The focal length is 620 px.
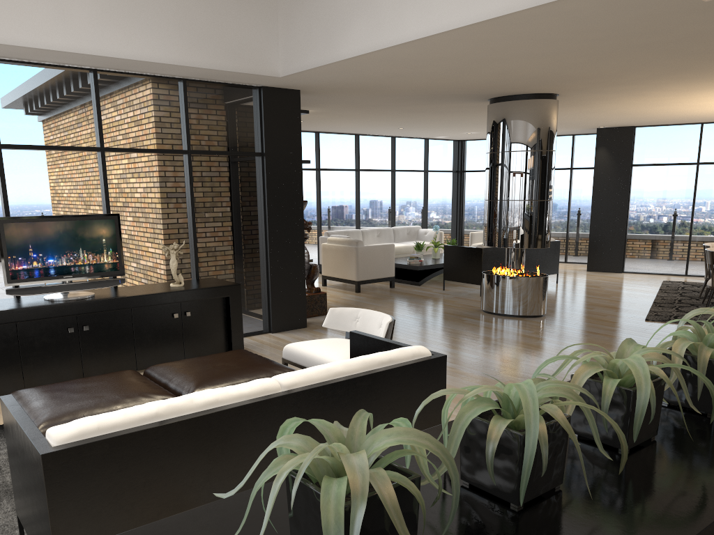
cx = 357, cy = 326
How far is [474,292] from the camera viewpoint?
9938 millimetres

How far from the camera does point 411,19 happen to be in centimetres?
464

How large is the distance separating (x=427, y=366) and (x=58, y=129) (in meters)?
4.31

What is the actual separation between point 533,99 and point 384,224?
617 centimetres

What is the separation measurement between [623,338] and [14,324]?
6.01 metres

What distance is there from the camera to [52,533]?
7.24 ft

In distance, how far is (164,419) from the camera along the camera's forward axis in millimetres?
2452

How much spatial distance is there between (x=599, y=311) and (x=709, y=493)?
7.59 metres

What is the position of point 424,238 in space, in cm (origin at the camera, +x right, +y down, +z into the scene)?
(145, -190, 1327)

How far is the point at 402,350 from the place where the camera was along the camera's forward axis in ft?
10.8

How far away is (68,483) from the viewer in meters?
2.21

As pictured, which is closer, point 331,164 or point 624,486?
point 624,486

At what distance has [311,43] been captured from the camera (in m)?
5.64

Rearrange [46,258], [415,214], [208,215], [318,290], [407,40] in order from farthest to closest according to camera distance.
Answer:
[415,214]
[318,290]
[208,215]
[46,258]
[407,40]

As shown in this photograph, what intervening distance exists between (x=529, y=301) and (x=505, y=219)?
42.6 inches

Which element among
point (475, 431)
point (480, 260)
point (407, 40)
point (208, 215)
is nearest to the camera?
point (475, 431)

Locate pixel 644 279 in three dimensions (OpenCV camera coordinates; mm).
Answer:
(5187, -844, 11100)

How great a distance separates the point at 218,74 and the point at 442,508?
5.74 meters

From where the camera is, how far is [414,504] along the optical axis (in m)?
0.92

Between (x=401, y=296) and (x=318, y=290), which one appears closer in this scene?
(x=318, y=290)

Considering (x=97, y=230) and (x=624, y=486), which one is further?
(x=97, y=230)

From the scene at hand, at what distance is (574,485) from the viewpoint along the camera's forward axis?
47.3 inches

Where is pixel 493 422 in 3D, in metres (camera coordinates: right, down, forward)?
(0.24, 0.17, 1.10)
